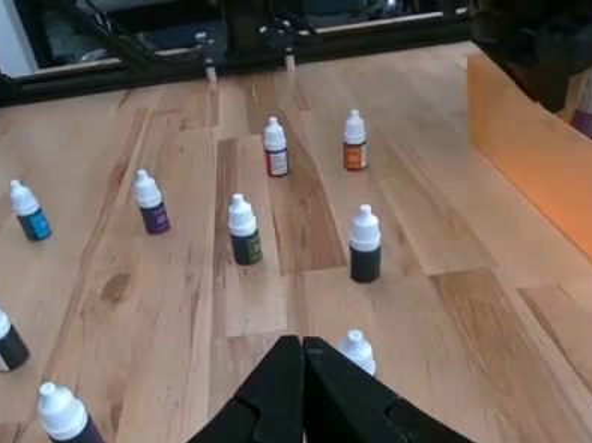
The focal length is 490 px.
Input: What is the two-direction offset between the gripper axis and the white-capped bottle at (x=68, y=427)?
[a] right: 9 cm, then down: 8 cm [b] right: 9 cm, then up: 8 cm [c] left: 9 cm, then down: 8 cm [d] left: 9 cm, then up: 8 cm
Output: [c] left: 9 cm, then down: 8 cm
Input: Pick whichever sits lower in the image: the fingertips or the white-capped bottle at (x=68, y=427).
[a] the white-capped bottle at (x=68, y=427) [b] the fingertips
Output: [a] the white-capped bottle at (x=68, y=427)
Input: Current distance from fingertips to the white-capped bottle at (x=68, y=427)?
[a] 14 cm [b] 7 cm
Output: [a] 14 cm
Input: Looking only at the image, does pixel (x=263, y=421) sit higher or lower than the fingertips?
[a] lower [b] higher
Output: [a] lower
